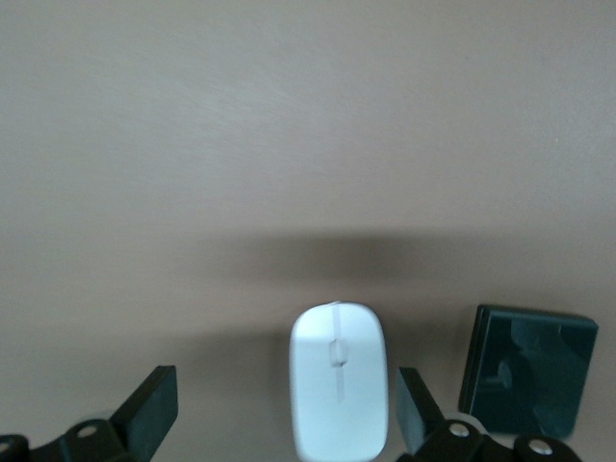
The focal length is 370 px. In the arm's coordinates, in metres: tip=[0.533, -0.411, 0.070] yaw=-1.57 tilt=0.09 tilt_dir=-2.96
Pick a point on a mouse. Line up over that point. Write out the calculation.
Mouse: pixel (338, 380)
Where the gripper would land: (293, 308)
Gap right in the image ~ 0.027 m
Gap up in the image ~ -0.038 m
Image right, in the arm's axes = (cos(yaw), sin(yaw)) = (cos(-1.57), sin(-1.57)) = (0.001, -1.000)
Image up, in the arm's axes = (-sin(yaw), cos(yaw)) = (1.000, 0.001)
Move = gap right * image right + gap up * image up = 0.027 * (0.001, -1.000) + (-0.038) * (1.000, 0.001) = (-0.038, -0.027) m
Goal = tip + move = (0.533, -0.411) + (-0.038, -0.027) = (0.495, -0.438) m
Distance to move = sqrt((-0.038)**2 + (-0.027)**2) = 0.047 m
Already lined up (within 0.02 m)? 0.047 >= 0.02, so no
